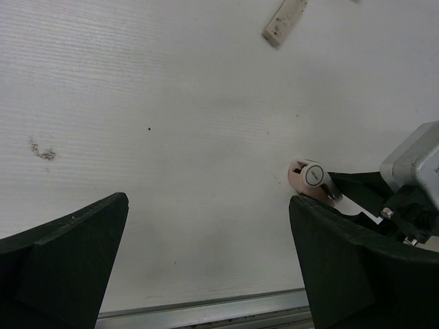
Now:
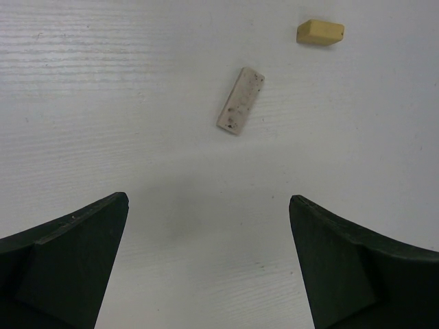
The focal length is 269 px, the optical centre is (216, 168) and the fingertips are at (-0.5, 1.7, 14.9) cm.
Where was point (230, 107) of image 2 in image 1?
[278, 17]
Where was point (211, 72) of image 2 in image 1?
out of view
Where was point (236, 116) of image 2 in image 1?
[281, 27]
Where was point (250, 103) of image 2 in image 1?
[294, 19]
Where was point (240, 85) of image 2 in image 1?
[288, 2]
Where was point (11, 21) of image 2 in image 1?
out of view
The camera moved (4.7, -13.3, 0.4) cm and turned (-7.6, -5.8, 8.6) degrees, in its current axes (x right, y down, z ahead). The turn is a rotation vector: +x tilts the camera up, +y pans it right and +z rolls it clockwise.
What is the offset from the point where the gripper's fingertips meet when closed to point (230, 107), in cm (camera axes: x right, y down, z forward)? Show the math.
Match in image 1: (278, 17)
Lens distortion: small
Corrected for the turn = (278, 17) rotated by (7.6, 5.8, -8.6) degrees = (285, -50)
Parallax in y = -50 - 107 = -157 px
Pixels from centre = -50 - 168 = -218 px
Depth = (focal length · move down - pixels from centre · move ahead) / parallax = (269 · (-13.3) - (-218) · 0.4) / (-157) = (-3577.7 - (-87.2)) / (-157) = -3490.5 / (-157) = 22.2 cm
Right of the camera = (x - centre x) · depth / focal length = (230 - 216) · 22.2 / 269 = 1.2 cm
Down from the camera = (y - centre y) · depth / focal length = (107 - 168) · 22.2 / 269 = -5.0 cm
Offset = (right, down, depth) - fingertips = (1.2, -5.0, 22.2) - (-0.5, 1.7, 14.9) = (1.7, -6.7, 7.3) cm
Would the fingertips close on that exact spot? no
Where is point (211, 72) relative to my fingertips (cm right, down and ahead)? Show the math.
Match in image 1: out of view, so can't triangulate
Depth ≈ 22.1 cm
Right of the camera = (x - centre x) · depth / focal length = (211 - 216) · 22.1 / 269 = -0.4 cm
Down from the camera = (y - centre y) · depth / focal length = (72 - 168) · 22.1 / 269 = -7.9 cm
Offset = (right, down, depth) - fingertips = (-0.4, -7.9, 22.1) - (-0.5, 1.7, 14.9) = (0.1, -9.6, 7.2) cm
Would the fingertips close on that exact spot? no
